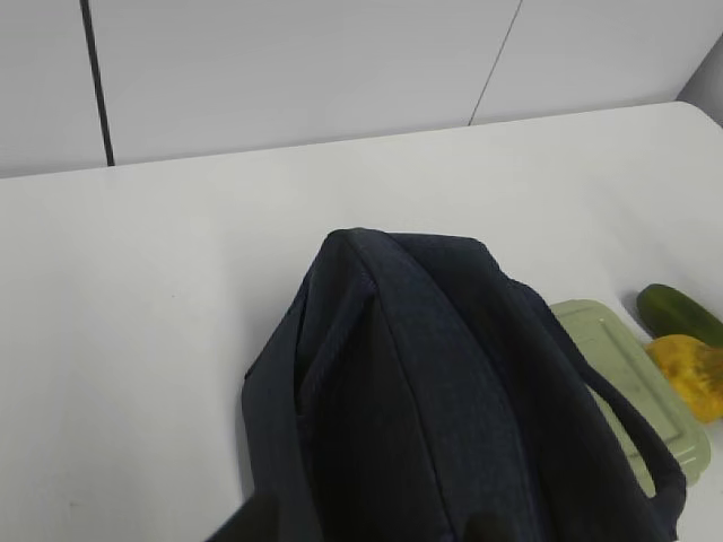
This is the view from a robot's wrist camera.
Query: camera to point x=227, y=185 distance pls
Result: Roughly 49.9 cm
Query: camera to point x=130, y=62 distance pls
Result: Roughly 42.5 cm
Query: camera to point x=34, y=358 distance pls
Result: Roughly 37.1 cm
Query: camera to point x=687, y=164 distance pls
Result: Roughly 65.1 cm
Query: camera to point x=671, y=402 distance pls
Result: Roughly 36.8 cm
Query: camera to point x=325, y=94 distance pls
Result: Roughly 51.9 cm
